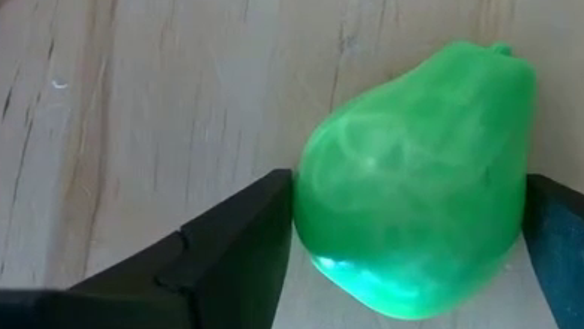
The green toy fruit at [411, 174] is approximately 1.7 inches in width.
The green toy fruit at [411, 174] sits 3.5 inches from the camera.
